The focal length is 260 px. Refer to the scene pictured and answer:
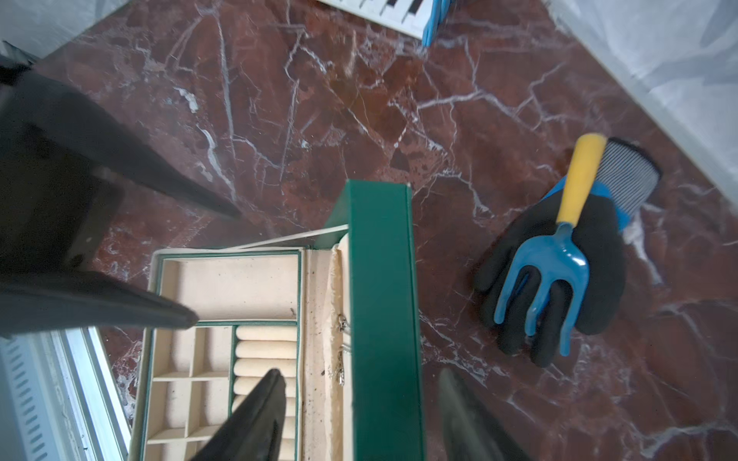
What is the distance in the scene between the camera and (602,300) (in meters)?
0.251

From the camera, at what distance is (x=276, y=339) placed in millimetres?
259

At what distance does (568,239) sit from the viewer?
26.4 cm

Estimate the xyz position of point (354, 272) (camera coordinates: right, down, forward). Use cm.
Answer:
(-0.3, 1.4, 9.9)

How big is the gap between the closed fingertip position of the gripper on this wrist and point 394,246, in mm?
48

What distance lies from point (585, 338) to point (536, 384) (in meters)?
0.069

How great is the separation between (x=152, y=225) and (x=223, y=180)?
0.110 metres

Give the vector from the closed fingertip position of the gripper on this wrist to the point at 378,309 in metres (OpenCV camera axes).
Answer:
(0.006, -0.024, 0.003)

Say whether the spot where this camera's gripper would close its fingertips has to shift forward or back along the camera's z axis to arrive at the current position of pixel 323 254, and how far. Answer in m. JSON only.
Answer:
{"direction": "forward", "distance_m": 0.166}

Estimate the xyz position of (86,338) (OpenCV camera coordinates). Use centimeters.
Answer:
(-35.1, 12.7, 33.2)

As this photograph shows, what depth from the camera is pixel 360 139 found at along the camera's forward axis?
33.5 cm

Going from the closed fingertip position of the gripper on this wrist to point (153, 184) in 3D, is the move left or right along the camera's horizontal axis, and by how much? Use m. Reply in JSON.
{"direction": "left", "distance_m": 0.098}

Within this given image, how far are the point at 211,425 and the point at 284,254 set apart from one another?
173mm

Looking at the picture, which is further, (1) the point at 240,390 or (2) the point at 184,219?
(2) the point at 184,219

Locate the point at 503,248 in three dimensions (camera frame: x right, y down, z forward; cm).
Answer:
(15.5, 1.6, 28.0)

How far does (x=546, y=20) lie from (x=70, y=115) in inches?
18.57

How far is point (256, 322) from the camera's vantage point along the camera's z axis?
0.260 meters

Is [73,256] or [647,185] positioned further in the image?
[647,185]

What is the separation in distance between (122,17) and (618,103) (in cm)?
71.8

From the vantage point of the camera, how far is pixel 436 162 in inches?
12.58

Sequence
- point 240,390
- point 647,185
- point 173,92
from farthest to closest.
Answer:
point 173,92
point 647,185
point 240,390

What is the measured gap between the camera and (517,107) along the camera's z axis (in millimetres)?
319

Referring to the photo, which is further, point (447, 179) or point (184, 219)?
point (184, 219)

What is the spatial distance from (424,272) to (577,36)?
34.0 cm

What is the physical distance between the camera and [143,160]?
11.9 centimetres

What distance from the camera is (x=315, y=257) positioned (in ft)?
0.856

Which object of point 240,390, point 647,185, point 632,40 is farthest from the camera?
point 632,40
